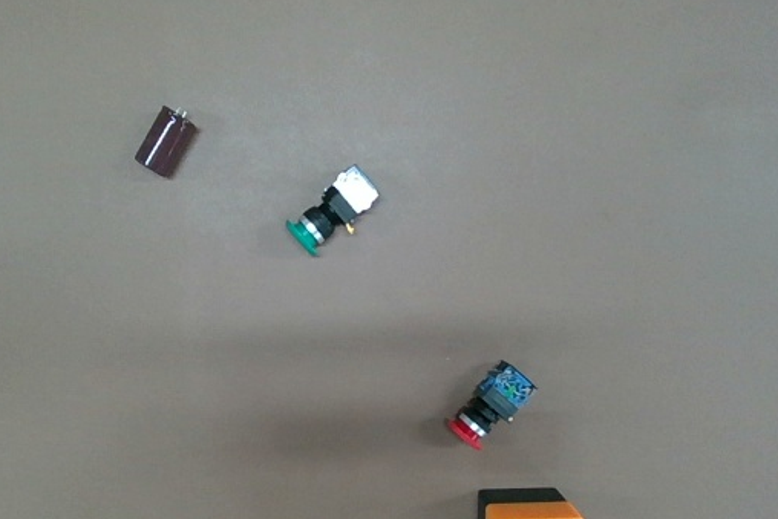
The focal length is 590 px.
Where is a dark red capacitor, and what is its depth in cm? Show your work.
Pixel: (172, 132)
Endpoints: (151, 168), (183, 112)
Size in pixels = sqrt((183 - 151)^2 + (168 - 112)^2) = 64 px
Real size ≈ 5.3 cm
Distance = focal length * real size / size in pixels = 590 * 5.3 / 64 = 48.9 cm
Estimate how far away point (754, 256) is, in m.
0.522
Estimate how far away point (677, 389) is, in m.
0.545
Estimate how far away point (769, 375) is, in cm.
54.1
